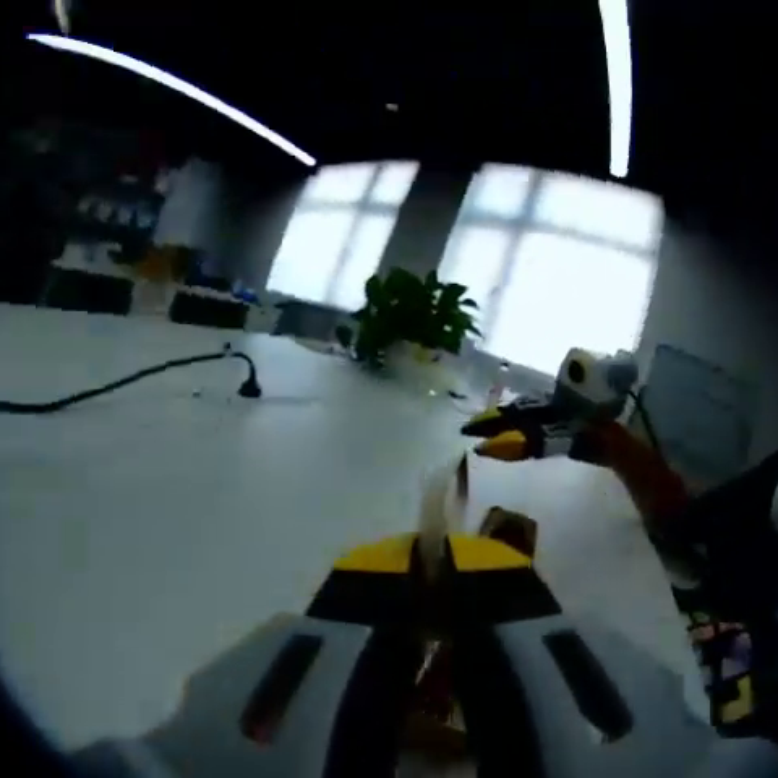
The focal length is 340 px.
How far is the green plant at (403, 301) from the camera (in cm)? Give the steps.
Actual span ≈ 23.5 cm
Opposite edges: (397, 268), (410, 341)
Span in the image = sqrt((410 - 397)^2 + (341 - 268)^2) = 74 px
Depth = focal length * actual span / span in the image = 340 * 23.5 / 74 = 108.0 cm
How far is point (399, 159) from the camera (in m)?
2.94
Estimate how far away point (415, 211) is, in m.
2.87
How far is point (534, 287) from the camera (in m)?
2.47
